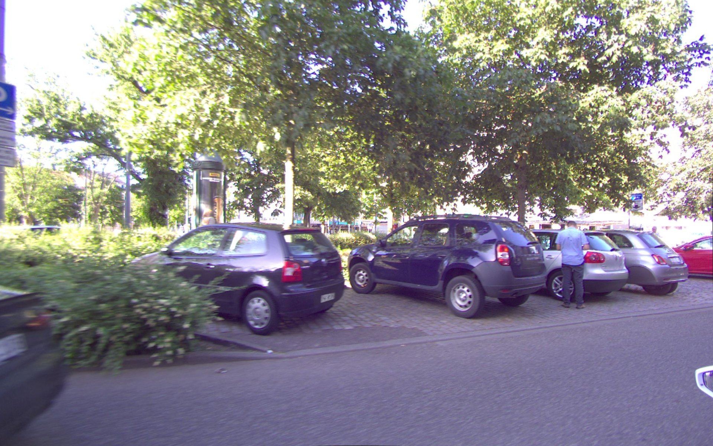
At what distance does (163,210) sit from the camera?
32.1 metres

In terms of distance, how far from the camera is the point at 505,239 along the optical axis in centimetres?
590

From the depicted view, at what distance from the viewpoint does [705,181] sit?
17.4m

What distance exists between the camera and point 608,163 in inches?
447

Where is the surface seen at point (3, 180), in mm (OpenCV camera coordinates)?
(-10679, -1314, 10967)

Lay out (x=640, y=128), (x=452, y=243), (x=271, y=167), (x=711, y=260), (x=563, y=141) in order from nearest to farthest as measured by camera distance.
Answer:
(x=452, y=243) → (x=563, y=141) → (x=640, y=128) → (x=711, y=260) → (x=271, y=167)

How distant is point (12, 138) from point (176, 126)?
3.03 metres

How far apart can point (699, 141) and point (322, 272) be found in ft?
74.4

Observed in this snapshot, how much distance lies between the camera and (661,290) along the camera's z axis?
350 inches

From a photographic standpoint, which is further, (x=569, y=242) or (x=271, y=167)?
(x=271, y=167)

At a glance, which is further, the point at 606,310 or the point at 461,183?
the point at 461,183

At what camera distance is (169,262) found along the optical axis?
4197mm

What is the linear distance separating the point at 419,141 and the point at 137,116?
21.2 ft

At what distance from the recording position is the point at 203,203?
56.3 feet

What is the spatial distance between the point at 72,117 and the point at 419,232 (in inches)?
1437

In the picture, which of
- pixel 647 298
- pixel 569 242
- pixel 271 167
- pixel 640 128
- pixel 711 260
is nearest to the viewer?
pixel 569 242

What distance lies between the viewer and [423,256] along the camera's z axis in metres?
6.73

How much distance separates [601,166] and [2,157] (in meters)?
15.0

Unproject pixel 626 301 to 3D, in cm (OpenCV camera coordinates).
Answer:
(543, 149, 744)

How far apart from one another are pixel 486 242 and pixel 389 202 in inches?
457

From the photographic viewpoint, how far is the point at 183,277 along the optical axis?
14.0 feet

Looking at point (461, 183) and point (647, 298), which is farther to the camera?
point (461, 183)

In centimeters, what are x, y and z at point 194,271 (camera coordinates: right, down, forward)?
(-165, 45, 367)
